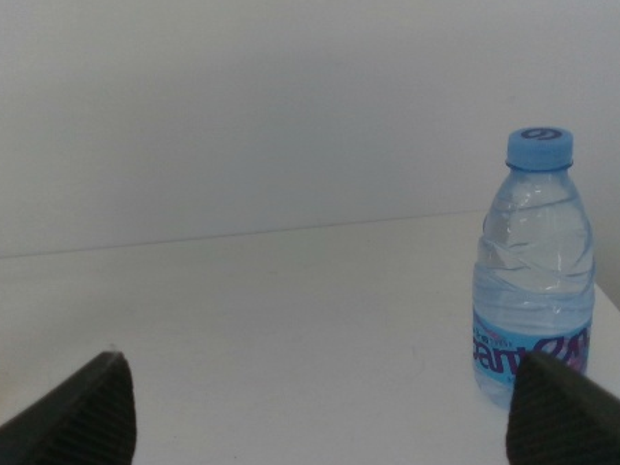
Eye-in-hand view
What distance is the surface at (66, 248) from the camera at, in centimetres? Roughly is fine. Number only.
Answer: 65
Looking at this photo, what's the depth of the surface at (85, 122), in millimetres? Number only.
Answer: 595
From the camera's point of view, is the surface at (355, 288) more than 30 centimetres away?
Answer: yes
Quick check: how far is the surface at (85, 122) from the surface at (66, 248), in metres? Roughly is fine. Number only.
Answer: 0.14
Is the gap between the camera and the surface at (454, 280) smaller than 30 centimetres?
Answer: no
